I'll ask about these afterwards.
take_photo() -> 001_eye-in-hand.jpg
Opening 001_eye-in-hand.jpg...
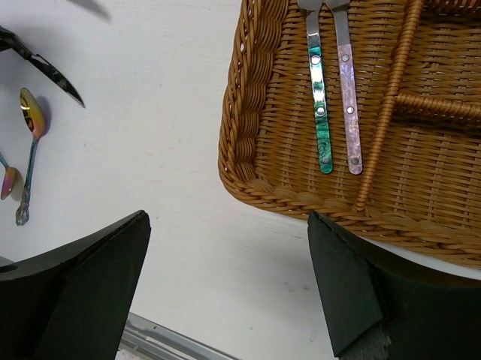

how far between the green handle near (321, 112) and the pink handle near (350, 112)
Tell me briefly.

Roughly 1.0 inches in a straight line.

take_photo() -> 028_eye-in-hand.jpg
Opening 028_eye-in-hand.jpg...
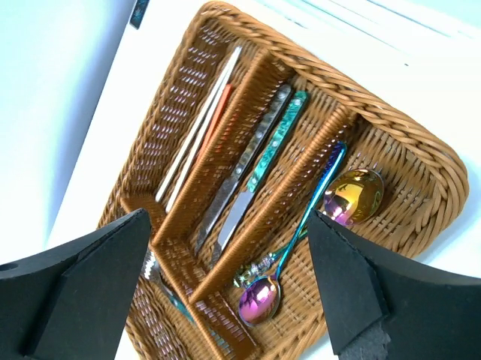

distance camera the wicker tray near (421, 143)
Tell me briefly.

Close to 7.3 inches.

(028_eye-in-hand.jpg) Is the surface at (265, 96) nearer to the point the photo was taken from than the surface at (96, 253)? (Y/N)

N.

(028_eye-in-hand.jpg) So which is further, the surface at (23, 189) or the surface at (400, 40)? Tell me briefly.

The surface at (23, 189) sits farther back.

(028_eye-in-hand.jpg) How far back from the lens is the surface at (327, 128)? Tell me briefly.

Roughly 8.7 inches.

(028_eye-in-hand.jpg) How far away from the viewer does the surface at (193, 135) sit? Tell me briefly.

I'd say 14.8 inches.

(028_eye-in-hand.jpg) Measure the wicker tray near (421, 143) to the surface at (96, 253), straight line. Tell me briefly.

It's about 7.5 inches.

